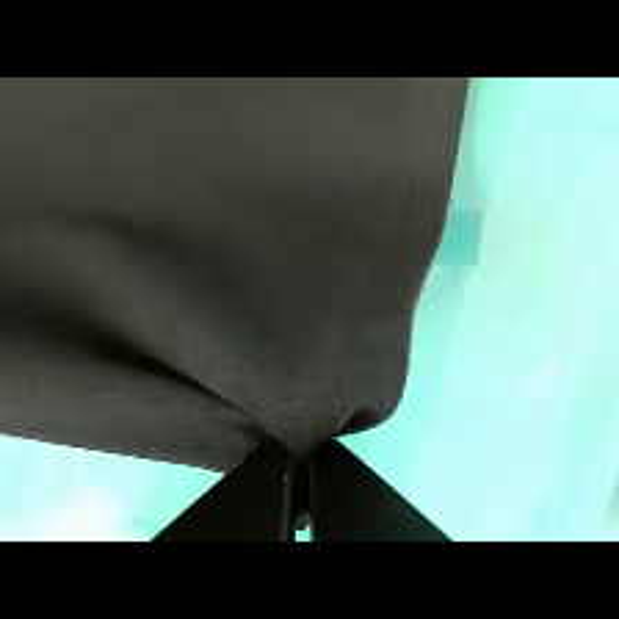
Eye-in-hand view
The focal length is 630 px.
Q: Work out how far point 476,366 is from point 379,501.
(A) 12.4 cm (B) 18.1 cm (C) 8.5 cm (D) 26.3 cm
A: (B)
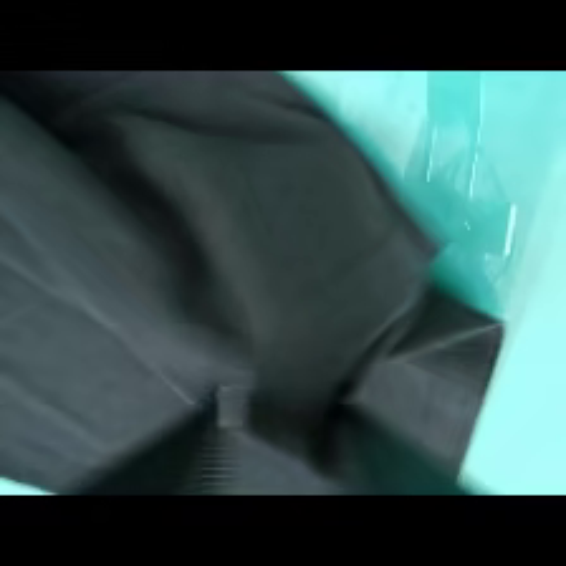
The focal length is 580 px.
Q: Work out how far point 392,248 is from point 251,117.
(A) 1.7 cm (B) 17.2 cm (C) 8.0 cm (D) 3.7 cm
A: (C)
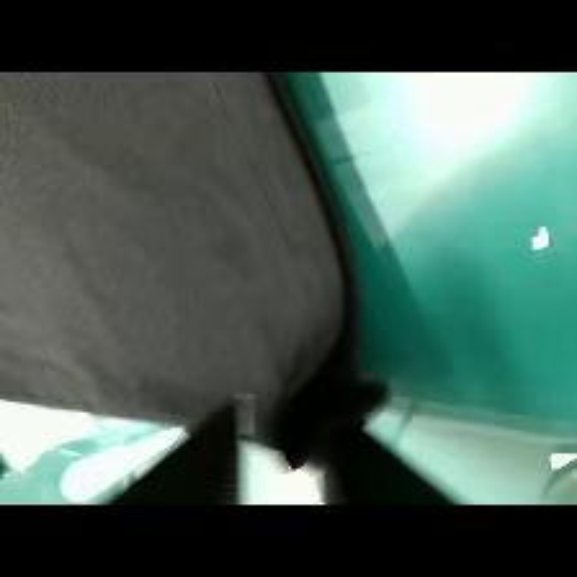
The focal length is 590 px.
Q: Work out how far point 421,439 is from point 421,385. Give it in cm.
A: 1.8 cm
